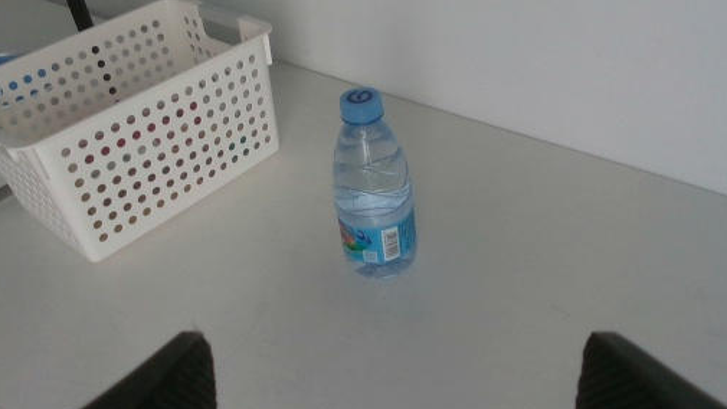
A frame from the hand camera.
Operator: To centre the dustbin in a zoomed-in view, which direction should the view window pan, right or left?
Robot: left
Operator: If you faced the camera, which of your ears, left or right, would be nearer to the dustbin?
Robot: right
